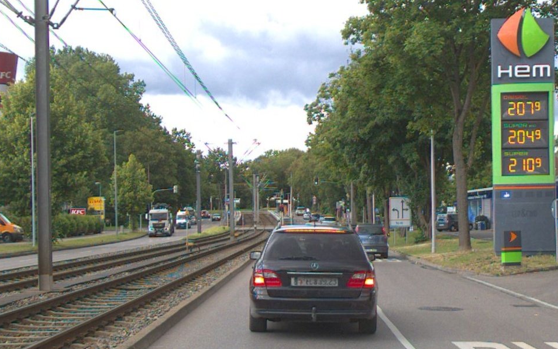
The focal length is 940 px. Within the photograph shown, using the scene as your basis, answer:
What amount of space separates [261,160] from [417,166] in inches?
807

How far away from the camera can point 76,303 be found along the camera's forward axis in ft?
57.7

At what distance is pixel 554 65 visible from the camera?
3688 cm

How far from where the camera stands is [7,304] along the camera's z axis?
54.1ft

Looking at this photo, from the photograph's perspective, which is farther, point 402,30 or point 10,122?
point 10,122

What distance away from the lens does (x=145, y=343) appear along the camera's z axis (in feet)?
36.6

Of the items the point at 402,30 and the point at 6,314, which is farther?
the point at 402,30

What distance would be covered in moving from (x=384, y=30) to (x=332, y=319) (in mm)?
23504

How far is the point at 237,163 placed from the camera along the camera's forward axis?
72.9 m

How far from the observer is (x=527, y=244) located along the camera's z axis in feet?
101

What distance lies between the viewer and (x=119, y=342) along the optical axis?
11.2 m

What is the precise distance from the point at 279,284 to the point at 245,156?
60930 millimetres

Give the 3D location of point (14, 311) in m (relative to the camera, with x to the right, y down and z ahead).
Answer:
(-4.41, 2.18, 15.88)

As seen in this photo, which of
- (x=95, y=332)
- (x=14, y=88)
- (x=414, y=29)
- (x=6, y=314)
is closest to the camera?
(x=95, y=332)

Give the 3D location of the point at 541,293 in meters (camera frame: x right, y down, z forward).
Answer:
(5.73, 2.48, 20.30)

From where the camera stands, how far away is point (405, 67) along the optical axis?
111ft

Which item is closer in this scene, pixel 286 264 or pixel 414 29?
pixel 286 264

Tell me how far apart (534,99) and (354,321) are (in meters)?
20.8

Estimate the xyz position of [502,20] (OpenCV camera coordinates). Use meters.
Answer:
(7.41, -4.87, 31.30)

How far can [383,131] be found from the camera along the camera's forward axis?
50183 mm

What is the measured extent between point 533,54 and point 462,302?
14.8 metres

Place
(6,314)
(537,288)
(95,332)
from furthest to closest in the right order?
1. (537,288)
2. (6,314)
3. (95,332)

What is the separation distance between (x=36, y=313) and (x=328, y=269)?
5.42 metres
